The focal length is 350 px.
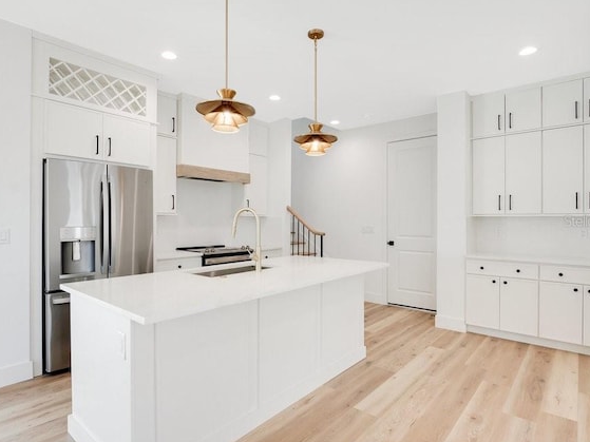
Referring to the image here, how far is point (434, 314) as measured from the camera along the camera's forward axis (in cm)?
473

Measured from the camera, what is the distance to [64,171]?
284 cm

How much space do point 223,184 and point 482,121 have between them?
11.2ft

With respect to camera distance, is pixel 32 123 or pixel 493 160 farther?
pixel 493 160

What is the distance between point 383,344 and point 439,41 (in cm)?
287

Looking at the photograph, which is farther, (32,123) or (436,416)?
(32,123)

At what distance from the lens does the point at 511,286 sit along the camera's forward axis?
146 inches

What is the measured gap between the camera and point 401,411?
2333 mm

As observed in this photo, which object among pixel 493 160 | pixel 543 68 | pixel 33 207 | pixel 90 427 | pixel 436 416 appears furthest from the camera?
pixel 493 160

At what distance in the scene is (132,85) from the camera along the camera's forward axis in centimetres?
336

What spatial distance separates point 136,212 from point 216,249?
1.28 m

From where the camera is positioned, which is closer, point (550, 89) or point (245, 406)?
point (245, 406)

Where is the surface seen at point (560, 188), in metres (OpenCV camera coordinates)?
(2.76, -0.34, 3.64)

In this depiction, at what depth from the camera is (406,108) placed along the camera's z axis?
4.56m

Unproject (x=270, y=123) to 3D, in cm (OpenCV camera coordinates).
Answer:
(-37, -148, 528)

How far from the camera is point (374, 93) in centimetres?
404

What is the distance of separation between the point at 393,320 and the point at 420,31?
3293 mm

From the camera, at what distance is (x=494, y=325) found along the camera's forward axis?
12.5ft

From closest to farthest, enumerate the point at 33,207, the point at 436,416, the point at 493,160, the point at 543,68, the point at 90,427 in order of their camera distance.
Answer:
the point at 90,427 < the point at 436,416 < the point at 33,207 < the point at 543,68 < the point at 493,160

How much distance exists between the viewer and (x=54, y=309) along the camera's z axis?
281cm

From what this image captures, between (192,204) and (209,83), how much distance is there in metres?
1.59

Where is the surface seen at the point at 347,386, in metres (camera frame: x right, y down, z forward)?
(0.40, 1.27, 2.67)

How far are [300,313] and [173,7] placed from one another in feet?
7.68
